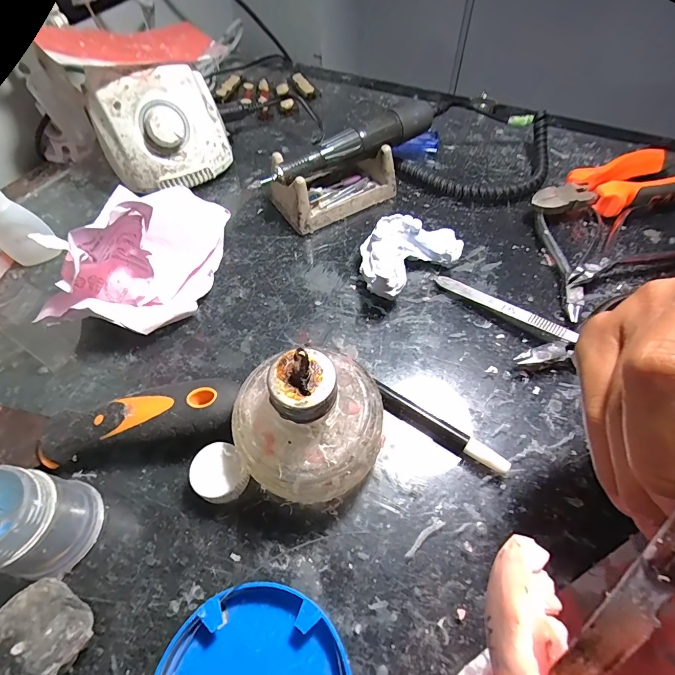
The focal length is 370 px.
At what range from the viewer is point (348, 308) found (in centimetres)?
27.2

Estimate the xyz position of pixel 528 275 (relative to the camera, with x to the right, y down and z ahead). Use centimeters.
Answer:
(14.4, -4.6, 28.2)

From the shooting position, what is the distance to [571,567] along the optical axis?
17.8cm

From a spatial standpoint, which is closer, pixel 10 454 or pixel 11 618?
pixel 11 618

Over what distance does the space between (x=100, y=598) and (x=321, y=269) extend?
23.5cm

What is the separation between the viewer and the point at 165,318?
9.94 inches

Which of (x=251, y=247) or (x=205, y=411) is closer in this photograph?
(x=205, y=411)

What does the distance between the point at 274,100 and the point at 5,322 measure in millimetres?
352

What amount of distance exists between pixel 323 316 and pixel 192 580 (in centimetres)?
17.0

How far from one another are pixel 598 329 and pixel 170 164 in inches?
13.39

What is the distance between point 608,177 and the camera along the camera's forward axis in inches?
12.46

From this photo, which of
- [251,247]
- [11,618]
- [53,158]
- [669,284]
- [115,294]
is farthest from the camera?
[53,158]

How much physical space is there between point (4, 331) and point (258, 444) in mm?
230

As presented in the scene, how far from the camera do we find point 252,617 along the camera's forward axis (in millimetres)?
169

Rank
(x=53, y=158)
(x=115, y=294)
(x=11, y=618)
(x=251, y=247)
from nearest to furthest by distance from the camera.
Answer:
(x=11, y=618) → (x=115, y=294) → (x=251, y=247) → (x=53, y=158)

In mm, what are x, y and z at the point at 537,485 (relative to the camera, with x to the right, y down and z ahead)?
(108, 80, 201)

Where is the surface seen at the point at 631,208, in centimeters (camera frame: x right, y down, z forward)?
(23.9, -10.5, 30.4)

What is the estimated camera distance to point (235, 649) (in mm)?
164

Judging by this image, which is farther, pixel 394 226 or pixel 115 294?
pixel 394 226

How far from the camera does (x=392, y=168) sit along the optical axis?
315mm

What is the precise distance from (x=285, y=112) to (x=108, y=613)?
460 millimetres

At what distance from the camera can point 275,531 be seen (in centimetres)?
19.3

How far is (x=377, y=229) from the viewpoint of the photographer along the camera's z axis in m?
0.271
